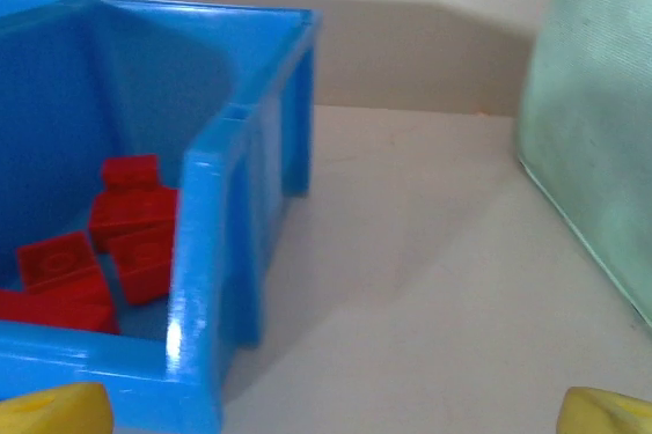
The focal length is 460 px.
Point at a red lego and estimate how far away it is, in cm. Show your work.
Pixel: (143, 254)
Endpoints: (139, 231), (156, 297)
Apparent size = √((156 − 139)² + (297 − 231)²) = 68 px
True size ≈ 3.6 cm
Depth = focal length × true size / apparent size = 460 × 3.6 / 68 = 24.4 cm
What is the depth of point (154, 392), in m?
0.131
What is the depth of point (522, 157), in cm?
35.2
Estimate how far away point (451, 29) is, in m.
0.447
